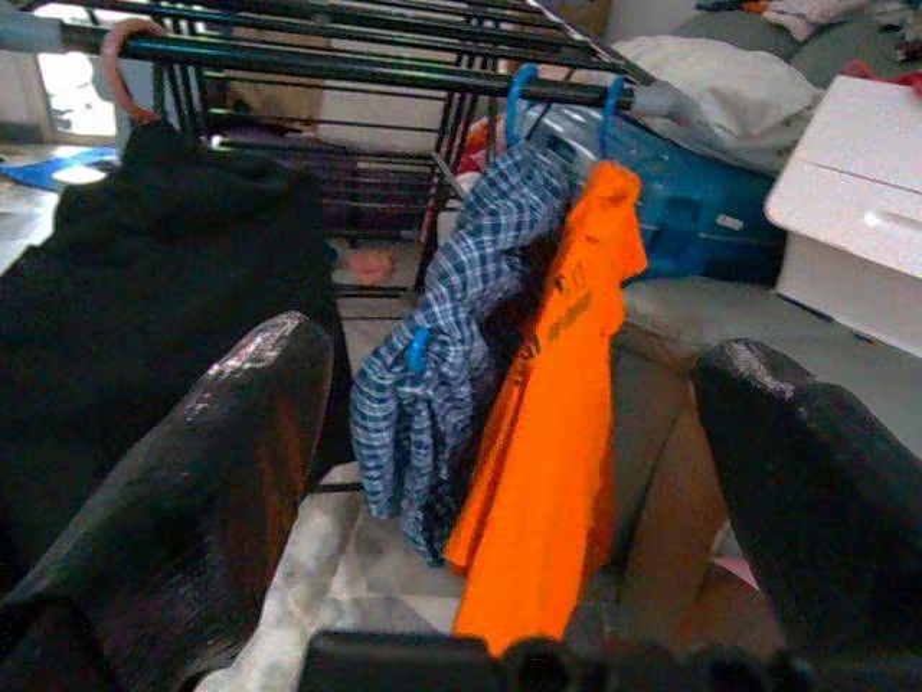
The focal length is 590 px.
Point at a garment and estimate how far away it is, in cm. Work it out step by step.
Pixel: (418, 421)
Edges: (381, 516), (513, 147)
Size in the image = sqrt((513 - 381)^2 + (516 - 147)^2) = 392 px
Real size ≈ 31.1 cm
Depth = focal length * real size / size in the image = 590 * 31.1 / 392 = 46.8 cm
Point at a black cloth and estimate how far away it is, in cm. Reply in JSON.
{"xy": [88, 296], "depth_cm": 35.2}
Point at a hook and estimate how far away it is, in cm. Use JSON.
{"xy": [130, 28], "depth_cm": 34.9}
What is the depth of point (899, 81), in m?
0.665
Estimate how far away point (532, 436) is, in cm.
42.8
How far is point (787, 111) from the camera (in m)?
0.799
